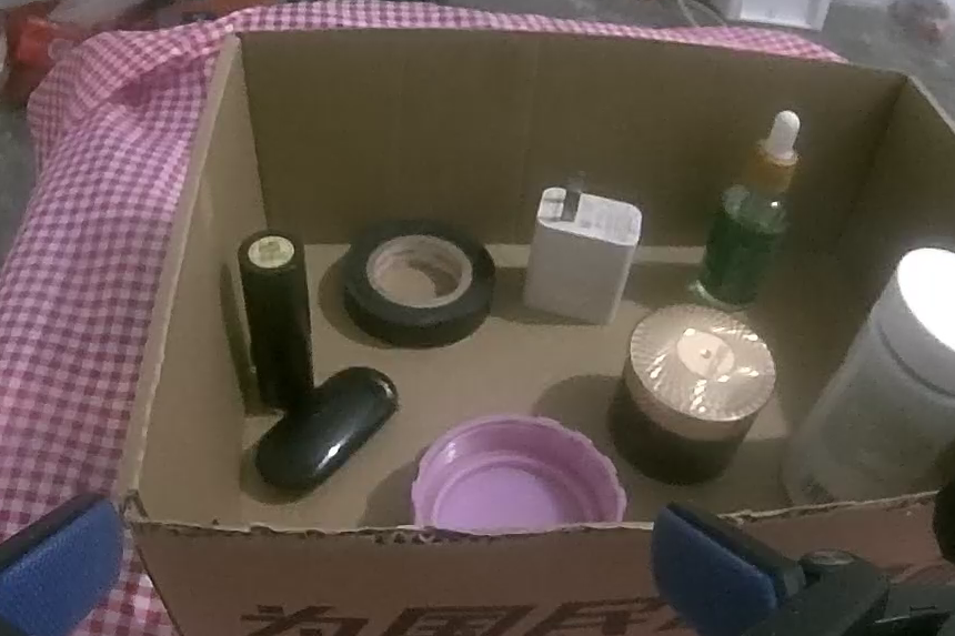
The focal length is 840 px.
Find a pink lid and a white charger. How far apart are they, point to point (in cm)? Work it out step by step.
Pink lid: pixel (515, 476), depth ≈ 29.5 cm
White charger: pixel (582, 252), depth ≈ 33.3 cm
Gap in the image plane ≈ 9.0 cm
Depth gap = 33.3 − 29.5 = 3.8 cm
Distance = √(gap in the image plane² + depth gap²) = √(9.0² + 3.8²) = 9.8 cm
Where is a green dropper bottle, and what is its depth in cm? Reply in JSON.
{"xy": [749, 235], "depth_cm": 33.6}
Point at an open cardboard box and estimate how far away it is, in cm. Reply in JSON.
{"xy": [607, 618], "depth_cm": 20.6}
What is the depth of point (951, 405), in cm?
22.0
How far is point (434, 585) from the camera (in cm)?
18.5
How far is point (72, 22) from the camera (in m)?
1.25
